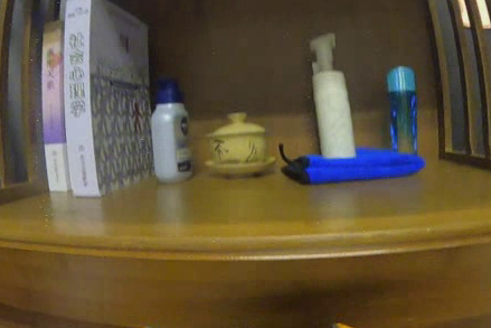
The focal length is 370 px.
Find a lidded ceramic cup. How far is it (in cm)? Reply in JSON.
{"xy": [237, 146], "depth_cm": 41.0}
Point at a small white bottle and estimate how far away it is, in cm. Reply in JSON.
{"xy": [171, 133], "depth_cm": 40.4}
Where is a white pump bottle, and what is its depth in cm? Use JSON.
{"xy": [332, 102], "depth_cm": 43.2}
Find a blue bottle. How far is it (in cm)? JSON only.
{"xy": [403, 108], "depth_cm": 40.9}
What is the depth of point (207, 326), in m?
0.20
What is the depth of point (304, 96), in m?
0.52
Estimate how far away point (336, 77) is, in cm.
43.1
